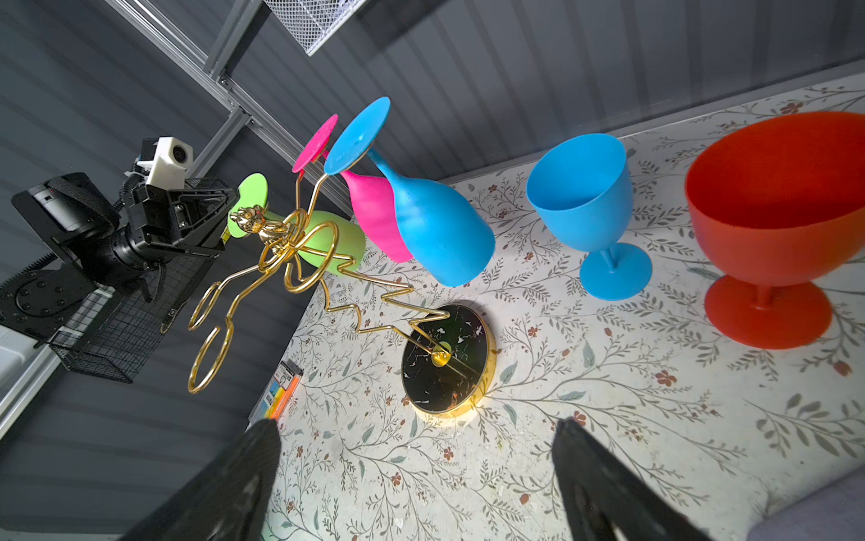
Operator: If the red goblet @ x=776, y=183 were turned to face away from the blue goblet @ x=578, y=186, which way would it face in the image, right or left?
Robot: Right
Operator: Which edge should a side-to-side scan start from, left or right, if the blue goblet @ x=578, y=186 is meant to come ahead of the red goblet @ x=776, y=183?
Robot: Left
